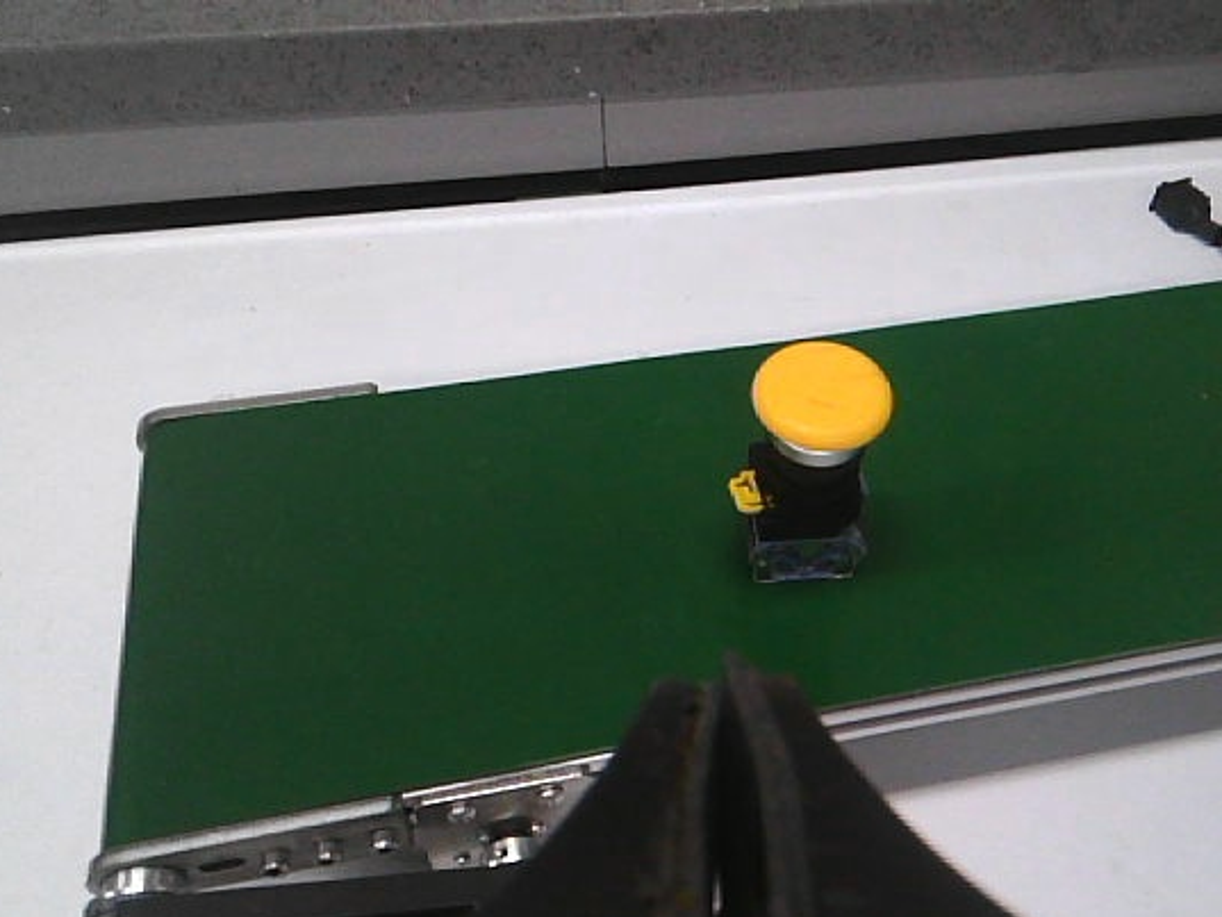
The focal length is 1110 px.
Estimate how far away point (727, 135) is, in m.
0.559
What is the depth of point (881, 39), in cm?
52.3
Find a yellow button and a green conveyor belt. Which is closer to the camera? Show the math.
Yellow button: pixel (820, 397), depth ≈ 29.0 cm
Green conveyor belt: pixel (406, 590), depth ≈ 34.3 cm
Compare the depths: 29.0 < 34.3
Closer: yellow button
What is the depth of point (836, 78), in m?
0.539
